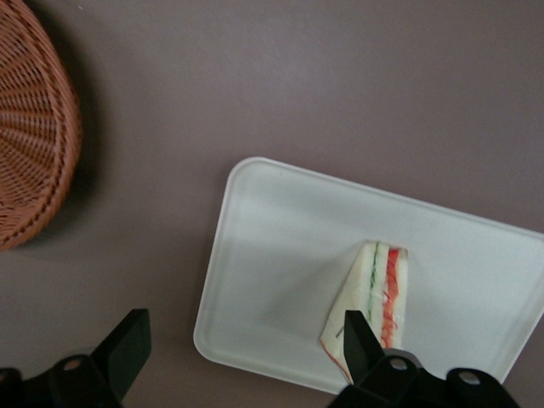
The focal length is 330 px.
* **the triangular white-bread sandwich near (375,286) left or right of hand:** right
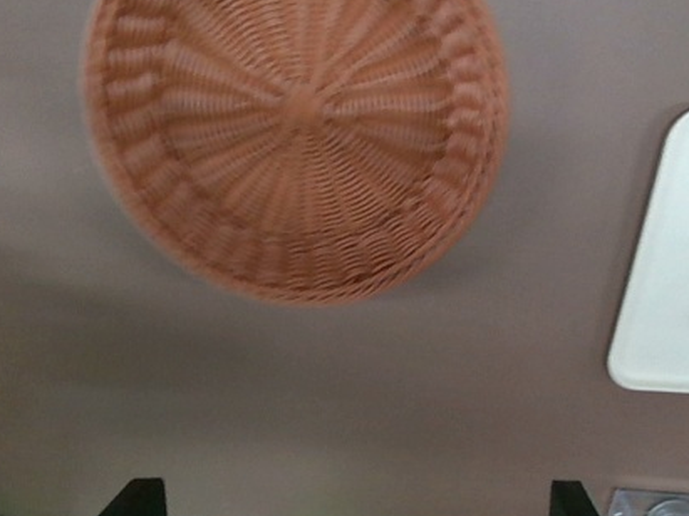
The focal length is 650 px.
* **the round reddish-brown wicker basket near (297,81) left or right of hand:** left
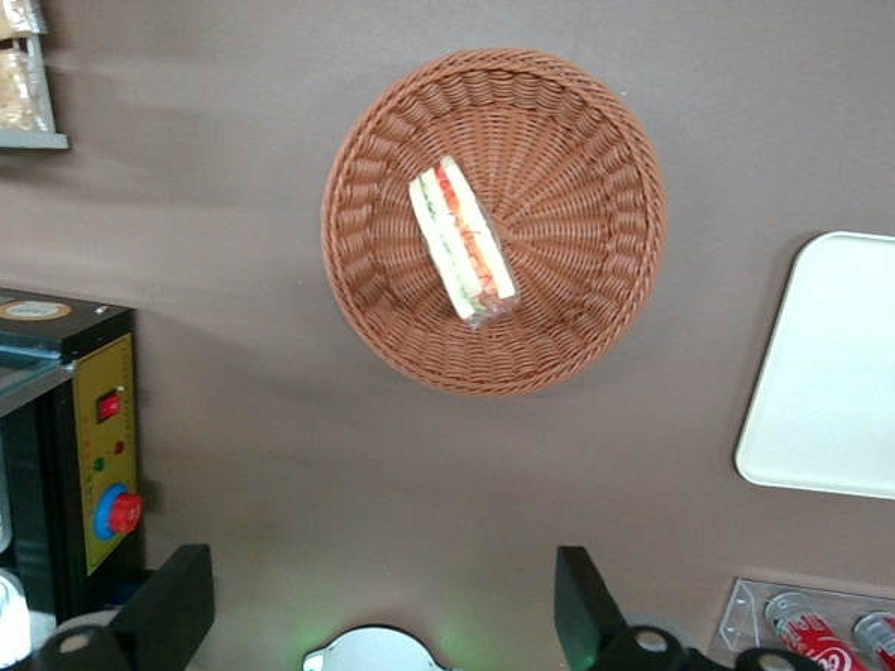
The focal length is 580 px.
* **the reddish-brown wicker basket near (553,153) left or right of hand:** right
